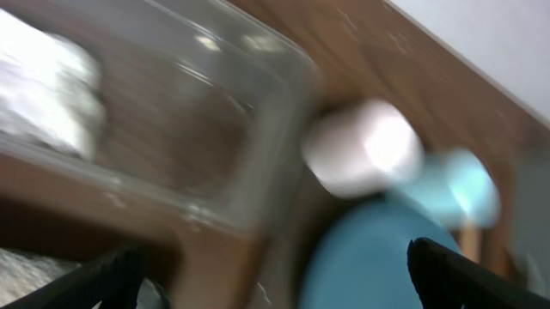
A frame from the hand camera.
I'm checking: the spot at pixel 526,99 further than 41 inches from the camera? No.
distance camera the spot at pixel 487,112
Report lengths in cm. 45.0 centimeters.
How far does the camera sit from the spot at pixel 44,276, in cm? 19.7 centimeters.
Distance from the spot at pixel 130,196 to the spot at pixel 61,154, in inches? 2.4 inches.
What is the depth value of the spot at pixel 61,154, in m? 0.215 meters.
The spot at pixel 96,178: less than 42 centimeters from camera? Yes.
